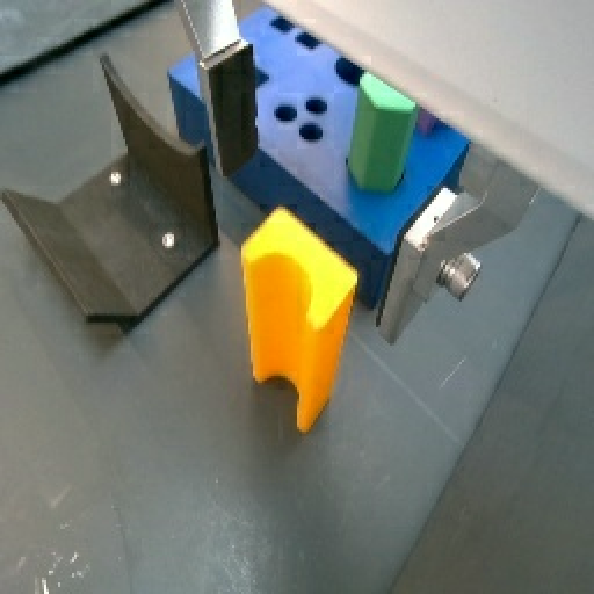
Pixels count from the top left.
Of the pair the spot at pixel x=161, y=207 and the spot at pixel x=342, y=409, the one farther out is the spot at pixel x=161, y=207.
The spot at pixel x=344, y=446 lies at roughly 22.9 cm from the camera.
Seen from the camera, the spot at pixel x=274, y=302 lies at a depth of 18.8 cm.
